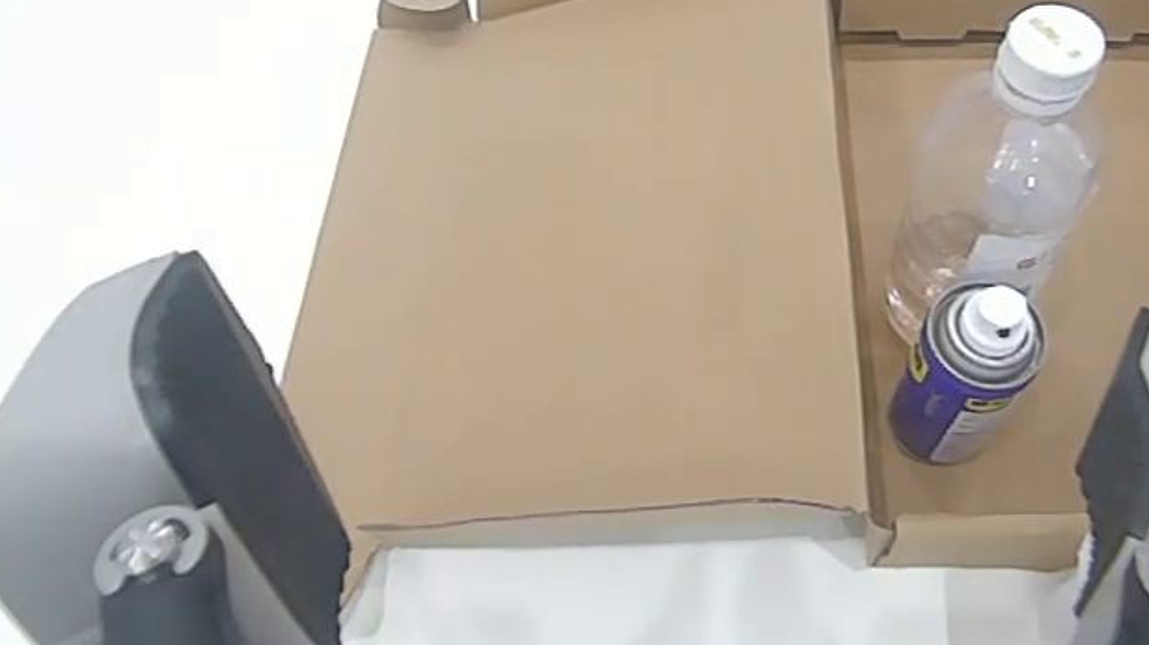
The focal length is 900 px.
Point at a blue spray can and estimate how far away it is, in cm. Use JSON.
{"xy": [974, 360], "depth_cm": 31.4}
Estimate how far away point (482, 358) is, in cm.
40.8
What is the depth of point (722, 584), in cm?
37.7
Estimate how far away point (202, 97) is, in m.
0.52
